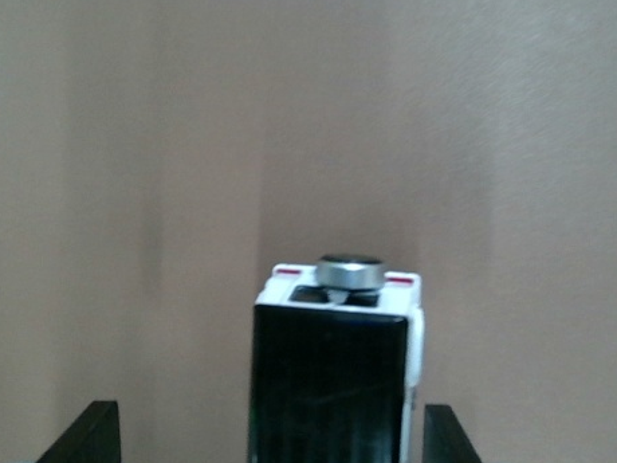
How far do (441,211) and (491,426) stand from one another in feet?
0.24

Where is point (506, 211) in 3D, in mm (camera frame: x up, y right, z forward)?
(7, 64, 168)

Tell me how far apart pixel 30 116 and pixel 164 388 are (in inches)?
4.47

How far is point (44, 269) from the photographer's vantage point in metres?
0.20

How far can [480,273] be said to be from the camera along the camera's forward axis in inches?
6.69

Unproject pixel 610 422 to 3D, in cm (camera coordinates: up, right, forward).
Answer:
(-6.2, 9.8, 16.7)

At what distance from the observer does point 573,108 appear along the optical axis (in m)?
0.16

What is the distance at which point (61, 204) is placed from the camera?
194 millimetres

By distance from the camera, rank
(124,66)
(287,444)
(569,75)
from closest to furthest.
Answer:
1. (287,444)
2. (569,75)
3. (124,66)

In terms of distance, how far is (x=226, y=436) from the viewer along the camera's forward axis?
0.612 feet

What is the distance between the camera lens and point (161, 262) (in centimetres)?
18.6

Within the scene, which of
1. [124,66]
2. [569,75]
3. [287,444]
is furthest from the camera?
[124,66]

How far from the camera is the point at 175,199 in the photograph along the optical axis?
18.4 cm

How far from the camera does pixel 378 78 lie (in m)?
0.17

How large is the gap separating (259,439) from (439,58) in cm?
12.7

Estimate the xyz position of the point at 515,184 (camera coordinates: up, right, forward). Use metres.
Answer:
(0.015, 0.067, 0.167)

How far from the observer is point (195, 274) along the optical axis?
184 millimetres

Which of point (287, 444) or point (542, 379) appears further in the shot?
point (542, 379)

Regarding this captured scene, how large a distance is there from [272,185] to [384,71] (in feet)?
0.17

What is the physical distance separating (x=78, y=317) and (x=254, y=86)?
10.6cm

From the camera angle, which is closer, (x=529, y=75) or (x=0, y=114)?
(x=529, y=75)

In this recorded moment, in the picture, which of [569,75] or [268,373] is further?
[569,75]

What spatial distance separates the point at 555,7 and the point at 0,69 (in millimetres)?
198
